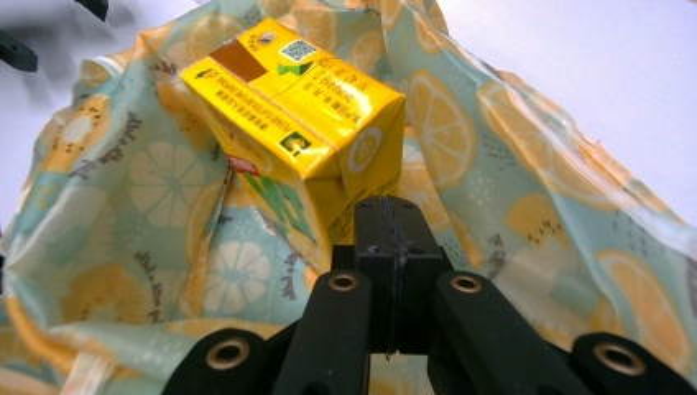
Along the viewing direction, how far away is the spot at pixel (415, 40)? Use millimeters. 147mm
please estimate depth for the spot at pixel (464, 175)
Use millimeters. 144mm
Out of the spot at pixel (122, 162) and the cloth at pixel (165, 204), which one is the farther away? the cloth at pixel (165, 204)
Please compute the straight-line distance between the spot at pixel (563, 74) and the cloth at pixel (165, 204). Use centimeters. 26.8cm
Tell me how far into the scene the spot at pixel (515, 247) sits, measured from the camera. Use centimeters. 12.5cm
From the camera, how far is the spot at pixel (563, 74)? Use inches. 9.9in
